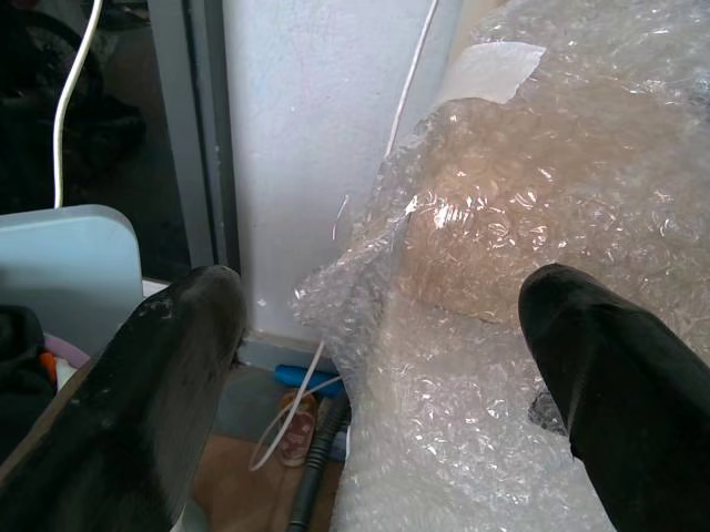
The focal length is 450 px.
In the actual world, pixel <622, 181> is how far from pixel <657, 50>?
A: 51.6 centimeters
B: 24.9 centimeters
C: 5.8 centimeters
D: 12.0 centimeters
C
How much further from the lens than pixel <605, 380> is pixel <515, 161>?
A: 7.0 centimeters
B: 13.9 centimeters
A
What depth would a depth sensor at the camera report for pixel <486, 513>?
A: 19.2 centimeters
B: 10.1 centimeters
A
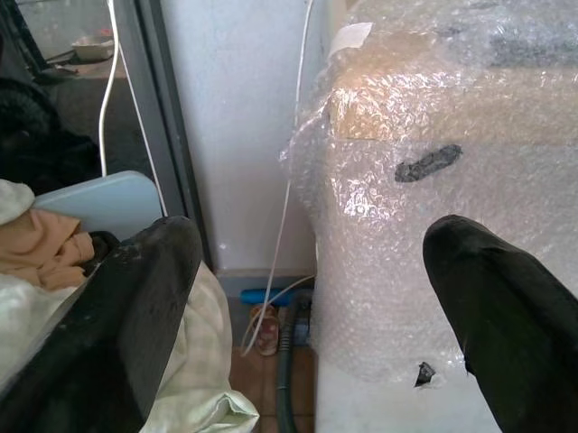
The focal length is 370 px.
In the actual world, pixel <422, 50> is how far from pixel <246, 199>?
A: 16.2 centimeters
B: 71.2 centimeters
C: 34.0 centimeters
B
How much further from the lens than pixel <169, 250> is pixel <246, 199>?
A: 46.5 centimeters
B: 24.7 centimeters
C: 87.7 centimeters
C
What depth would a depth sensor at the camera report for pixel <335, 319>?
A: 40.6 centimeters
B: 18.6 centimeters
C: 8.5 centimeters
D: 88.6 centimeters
A
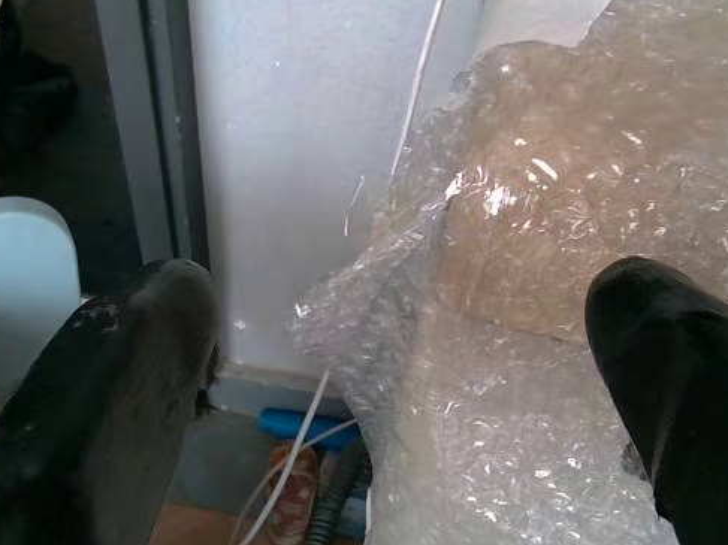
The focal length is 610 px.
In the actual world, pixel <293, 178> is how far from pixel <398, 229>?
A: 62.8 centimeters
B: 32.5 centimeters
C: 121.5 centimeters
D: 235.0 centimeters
A
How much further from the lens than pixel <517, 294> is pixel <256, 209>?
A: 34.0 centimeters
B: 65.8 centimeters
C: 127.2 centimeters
B
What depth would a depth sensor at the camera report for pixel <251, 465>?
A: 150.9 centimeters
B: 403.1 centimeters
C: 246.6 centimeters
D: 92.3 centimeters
D
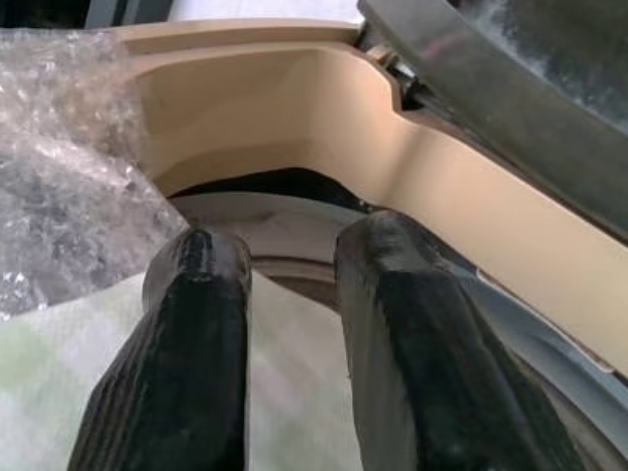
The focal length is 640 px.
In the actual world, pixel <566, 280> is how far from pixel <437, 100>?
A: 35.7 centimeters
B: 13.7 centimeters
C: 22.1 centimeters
B
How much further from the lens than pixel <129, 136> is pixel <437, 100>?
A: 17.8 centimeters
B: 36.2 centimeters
A
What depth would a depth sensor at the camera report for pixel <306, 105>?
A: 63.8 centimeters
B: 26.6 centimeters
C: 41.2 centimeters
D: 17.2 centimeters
C
